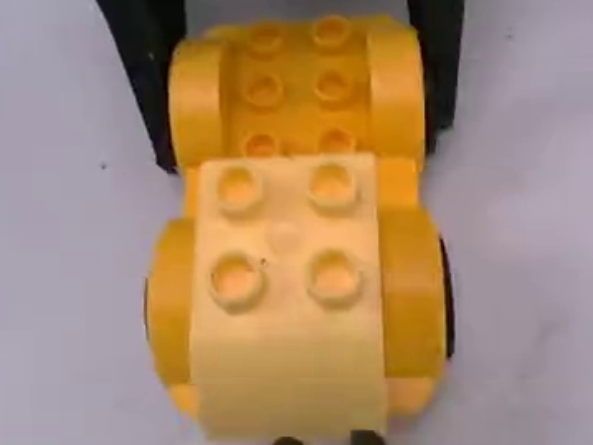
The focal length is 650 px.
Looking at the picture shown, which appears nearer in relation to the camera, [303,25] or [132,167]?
[303,25]

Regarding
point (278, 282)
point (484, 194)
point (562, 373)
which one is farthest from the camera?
point (484, 194)

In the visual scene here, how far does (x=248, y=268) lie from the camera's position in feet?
0.38

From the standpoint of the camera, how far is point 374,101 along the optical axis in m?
0.14

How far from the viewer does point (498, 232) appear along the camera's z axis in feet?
0.50

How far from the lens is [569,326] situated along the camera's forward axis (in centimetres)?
14.1

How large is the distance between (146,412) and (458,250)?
0.08m

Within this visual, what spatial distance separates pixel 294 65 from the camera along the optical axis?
0.15 meters

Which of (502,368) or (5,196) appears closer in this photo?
(502,368)

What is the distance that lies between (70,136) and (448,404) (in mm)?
121

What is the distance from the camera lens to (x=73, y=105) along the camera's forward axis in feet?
0.61

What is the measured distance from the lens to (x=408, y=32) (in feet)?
0.46

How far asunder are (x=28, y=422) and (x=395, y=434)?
0.269ft

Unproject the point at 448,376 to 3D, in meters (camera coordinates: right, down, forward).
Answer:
(0.033, 0.034, 0.140)

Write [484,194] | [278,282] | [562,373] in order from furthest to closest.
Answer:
[484,194] > [562,373] > [278,282]

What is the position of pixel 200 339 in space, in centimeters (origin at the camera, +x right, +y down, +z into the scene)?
(-1.6, 2.0, 11.2)

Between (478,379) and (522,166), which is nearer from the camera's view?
(478,379)

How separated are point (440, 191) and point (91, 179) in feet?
0.30

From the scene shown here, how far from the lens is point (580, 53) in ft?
0.57

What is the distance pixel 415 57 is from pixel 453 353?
6.5 cm

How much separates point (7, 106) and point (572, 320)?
0.16 metres

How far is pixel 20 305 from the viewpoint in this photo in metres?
0.16

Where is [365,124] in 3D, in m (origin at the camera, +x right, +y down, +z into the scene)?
(0.015, -0.021, 0.141)
